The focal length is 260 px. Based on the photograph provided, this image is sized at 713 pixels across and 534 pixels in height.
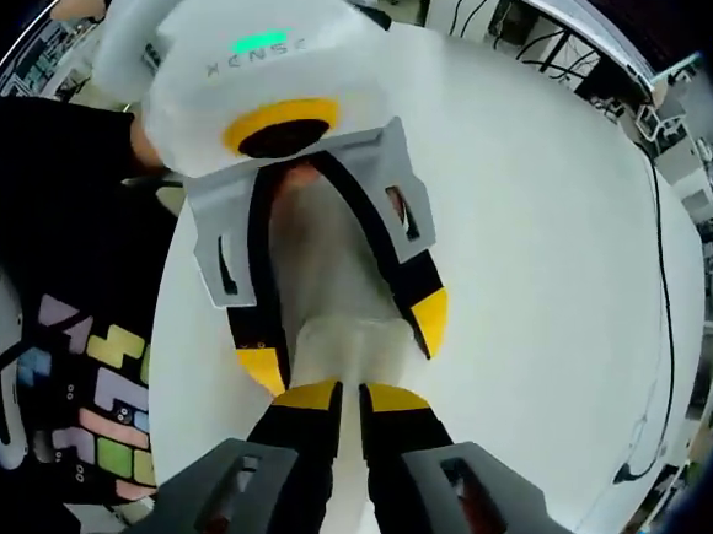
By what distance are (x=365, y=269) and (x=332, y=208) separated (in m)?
0.046

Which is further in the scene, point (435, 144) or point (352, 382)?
point (435, 144)

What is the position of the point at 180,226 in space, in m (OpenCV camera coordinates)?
(-0.134, -0.031, 0.162)

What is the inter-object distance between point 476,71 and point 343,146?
228 mm

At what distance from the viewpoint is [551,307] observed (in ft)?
0.513

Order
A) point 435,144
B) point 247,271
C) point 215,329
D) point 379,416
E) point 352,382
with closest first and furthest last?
point 379,416
point 247,271
point 352,382
point 215,329
point 435,144

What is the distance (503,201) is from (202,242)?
0.195 metres

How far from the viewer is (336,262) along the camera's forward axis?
15.8 centimetres

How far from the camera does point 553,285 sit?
0.159 metres

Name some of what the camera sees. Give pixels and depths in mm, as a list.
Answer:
- case (331, 273): 157 mm

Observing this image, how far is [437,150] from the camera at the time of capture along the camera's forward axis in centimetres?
17.4

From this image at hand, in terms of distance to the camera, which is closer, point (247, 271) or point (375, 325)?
point (247, 271)

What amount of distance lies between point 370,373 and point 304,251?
0.084m

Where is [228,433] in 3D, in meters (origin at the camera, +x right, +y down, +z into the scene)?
(-0.090, 0.119, 0.139)

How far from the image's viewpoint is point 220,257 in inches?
4.01

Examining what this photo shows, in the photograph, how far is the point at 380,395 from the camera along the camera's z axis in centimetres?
9.5

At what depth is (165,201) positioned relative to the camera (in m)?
0.273

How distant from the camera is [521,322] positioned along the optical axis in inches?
6.08
